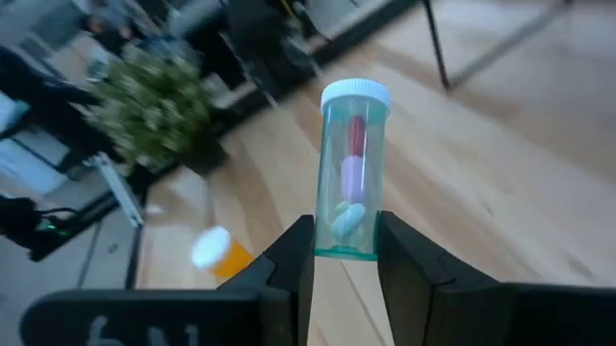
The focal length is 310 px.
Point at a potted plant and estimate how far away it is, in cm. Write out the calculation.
Position in the image: (152, 113)
Edge pixels: (99, 105), (210, 113)
Size in the image = √((210 - 99)² + (113 - 105)²) = 111 px
True size ≈ 15.9 cm
Distance from the camera = focal length · true size / size in the image = 310 · 15.9 / 111 = 44.4 cm
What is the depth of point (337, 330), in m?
0.267
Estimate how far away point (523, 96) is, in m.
0.341
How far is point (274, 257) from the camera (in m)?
0.072
